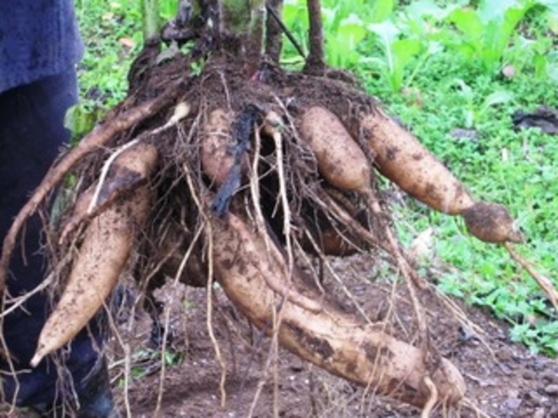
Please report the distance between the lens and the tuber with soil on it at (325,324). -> 183 centimetres
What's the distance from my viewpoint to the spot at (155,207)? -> 190 centimetres
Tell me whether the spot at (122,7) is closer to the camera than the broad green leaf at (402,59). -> nope
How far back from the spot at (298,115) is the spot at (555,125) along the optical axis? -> 116 centimetres
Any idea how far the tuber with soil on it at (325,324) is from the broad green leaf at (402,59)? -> 143 centimetres
